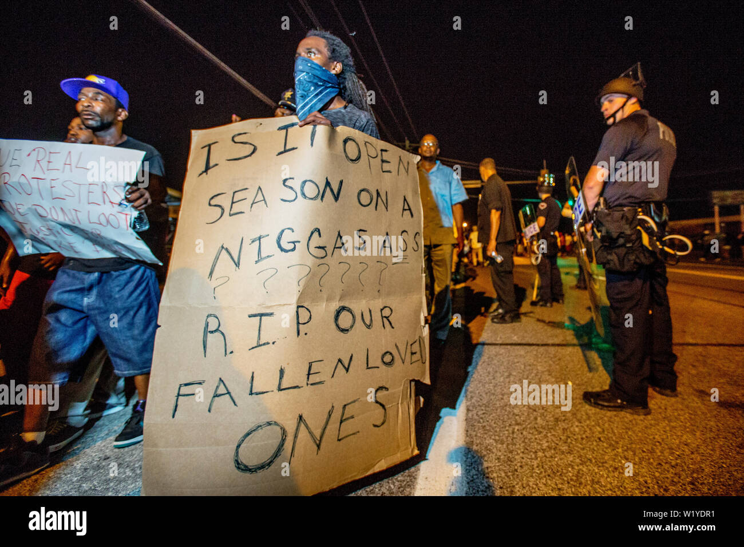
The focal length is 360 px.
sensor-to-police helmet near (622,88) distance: 1.87 m
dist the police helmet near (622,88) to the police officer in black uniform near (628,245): 0.84 m
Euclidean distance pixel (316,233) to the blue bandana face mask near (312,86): 0.68 m
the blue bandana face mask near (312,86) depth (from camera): 1.45 m
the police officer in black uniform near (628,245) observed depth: 1.70 m
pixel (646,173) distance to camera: 1.76 m
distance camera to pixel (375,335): 1.28 m
